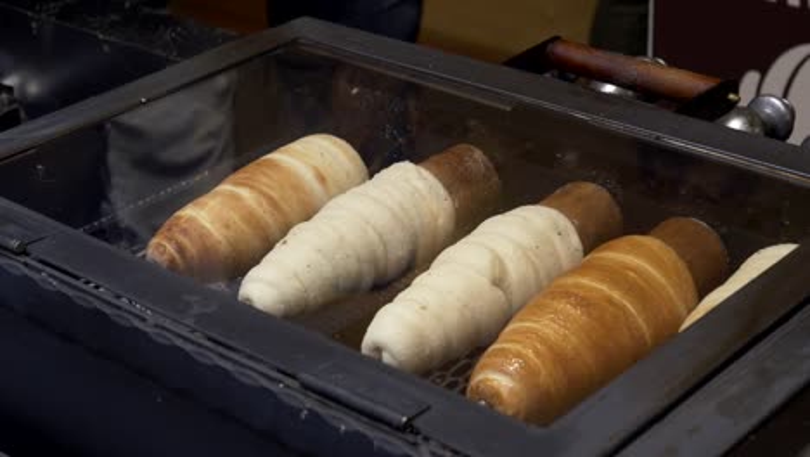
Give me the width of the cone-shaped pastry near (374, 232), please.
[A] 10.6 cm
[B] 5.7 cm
B
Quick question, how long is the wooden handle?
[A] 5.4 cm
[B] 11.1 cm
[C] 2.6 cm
B
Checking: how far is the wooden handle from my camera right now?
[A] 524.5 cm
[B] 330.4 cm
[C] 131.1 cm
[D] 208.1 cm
C
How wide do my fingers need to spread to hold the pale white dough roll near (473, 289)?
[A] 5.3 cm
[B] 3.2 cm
A
